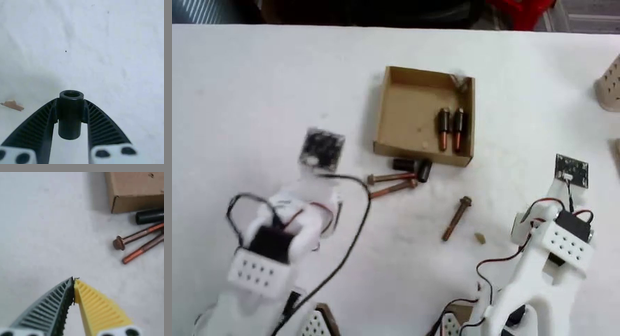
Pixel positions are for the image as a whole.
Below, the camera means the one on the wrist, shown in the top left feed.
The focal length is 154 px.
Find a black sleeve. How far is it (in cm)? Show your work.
Location: (71, 118)
Edge pixels: (71, 90), (71, 139)
Apparent size = 139 - 90 = 49 px
Actual size ≈ 4.1 cm
Distance = focal length · actual size / apparent size = 154 · 4.1 / 49 = 12.9 cm
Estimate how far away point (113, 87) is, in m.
0.17
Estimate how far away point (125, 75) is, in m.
0.17
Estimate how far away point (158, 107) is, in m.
0.18
